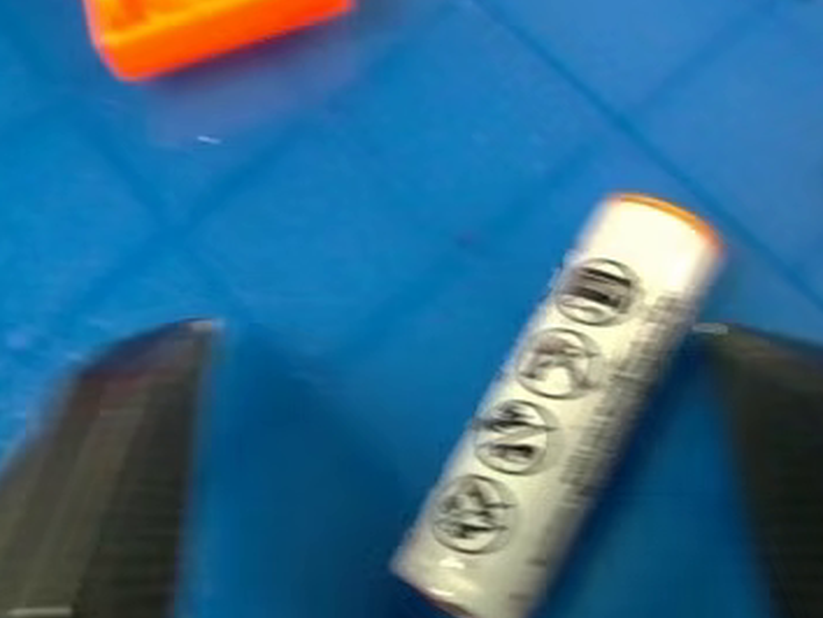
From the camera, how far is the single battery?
Approximately 9.5cm.
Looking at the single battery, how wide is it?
I'd say 1.4cm.
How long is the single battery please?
My estimate is 5.0cm.
